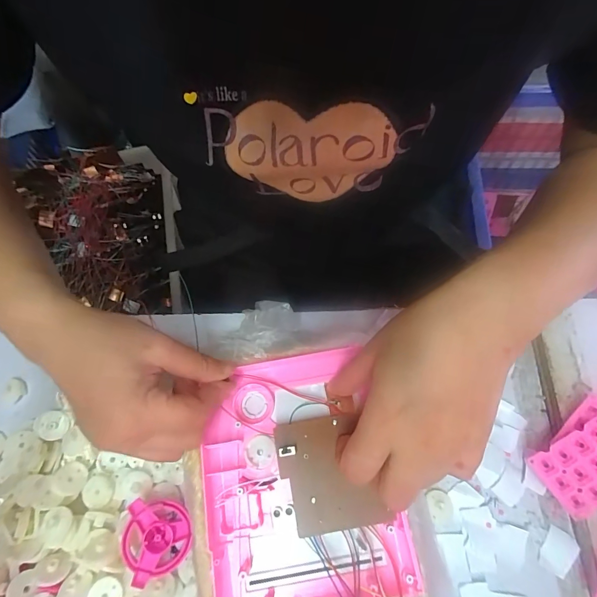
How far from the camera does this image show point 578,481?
0.825 feet

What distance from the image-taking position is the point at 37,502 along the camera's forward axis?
25.5 centimetres

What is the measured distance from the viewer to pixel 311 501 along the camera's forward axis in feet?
0.79

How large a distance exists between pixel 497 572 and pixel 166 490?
254 mm

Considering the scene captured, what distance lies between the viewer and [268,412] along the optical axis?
0.899 ft

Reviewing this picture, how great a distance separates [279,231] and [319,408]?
0.641 feet

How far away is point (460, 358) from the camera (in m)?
0.19

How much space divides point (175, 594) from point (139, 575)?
0.03m

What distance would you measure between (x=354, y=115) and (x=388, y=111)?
0.71 inches

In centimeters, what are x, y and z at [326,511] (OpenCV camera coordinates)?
(1.9, 14.6, 23.8)

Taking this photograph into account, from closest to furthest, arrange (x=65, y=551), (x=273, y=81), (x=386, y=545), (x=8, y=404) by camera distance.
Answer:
(x=273, y=81)
(x=386, y=545)
(x=65, y=551)
(x=8, y=404)

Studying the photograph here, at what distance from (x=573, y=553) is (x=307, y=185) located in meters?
0.33

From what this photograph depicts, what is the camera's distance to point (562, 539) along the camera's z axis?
0.850ft

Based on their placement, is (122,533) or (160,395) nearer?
(160,395)

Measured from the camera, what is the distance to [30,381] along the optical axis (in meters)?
0.32

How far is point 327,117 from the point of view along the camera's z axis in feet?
0.67

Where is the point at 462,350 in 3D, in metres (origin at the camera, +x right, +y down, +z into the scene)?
(0.088, 0.028, 0.191)

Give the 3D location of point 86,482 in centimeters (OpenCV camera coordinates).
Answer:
(-16.8, 14.6, 27.5)

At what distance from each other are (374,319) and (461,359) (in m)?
0.14

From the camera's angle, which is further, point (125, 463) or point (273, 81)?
point (125, 463)

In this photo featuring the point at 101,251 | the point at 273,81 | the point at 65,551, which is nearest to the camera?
the point at 273,81

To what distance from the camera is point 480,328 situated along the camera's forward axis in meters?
0.19

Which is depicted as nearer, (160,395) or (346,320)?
(160,395)
